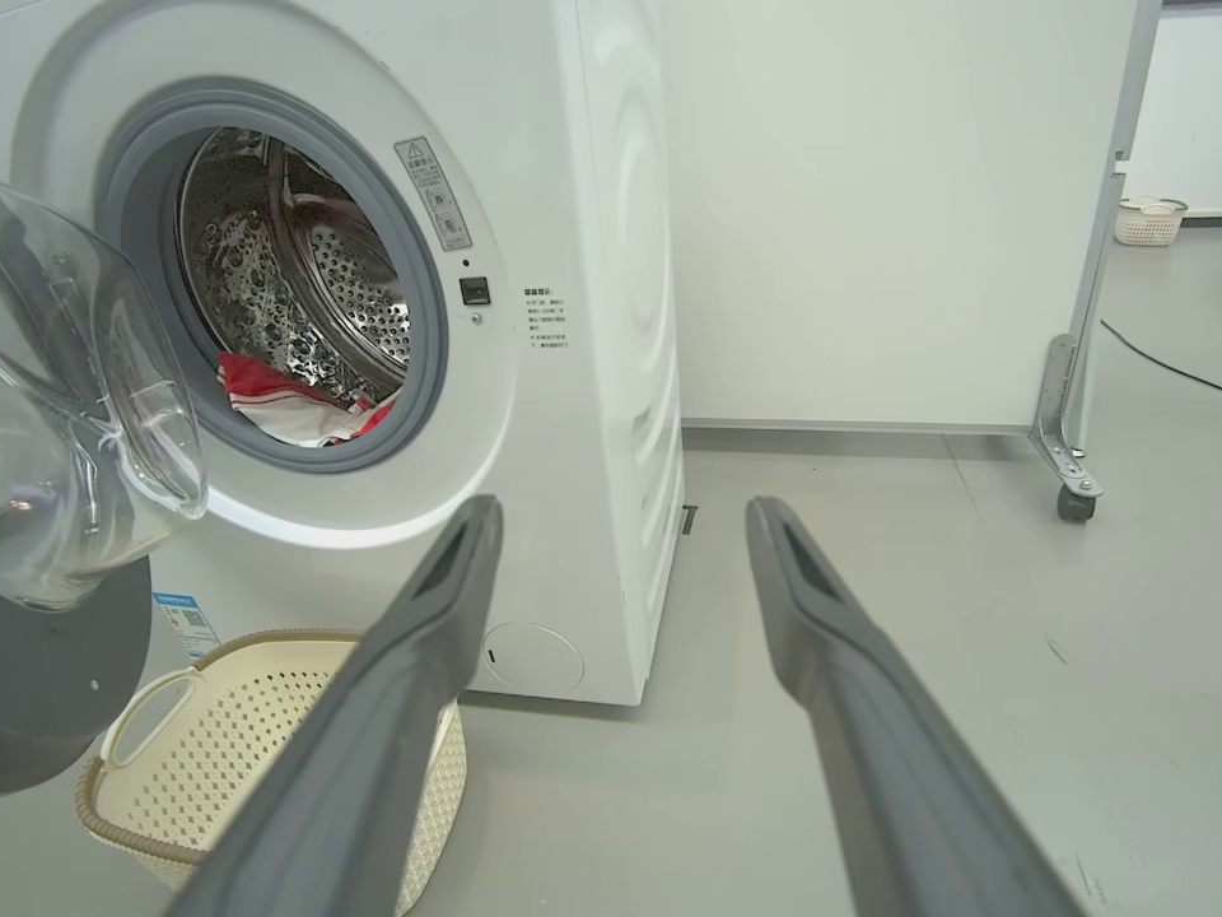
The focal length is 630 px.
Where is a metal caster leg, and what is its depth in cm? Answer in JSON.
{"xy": [1077, 498], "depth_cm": 79.9}
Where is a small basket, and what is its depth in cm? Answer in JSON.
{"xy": [161, 797], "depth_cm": 51.0}
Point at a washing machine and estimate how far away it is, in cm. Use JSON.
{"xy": [364, 173], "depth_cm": 42.3}
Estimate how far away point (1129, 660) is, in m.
0.611
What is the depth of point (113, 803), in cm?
46.3
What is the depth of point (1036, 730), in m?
0.558
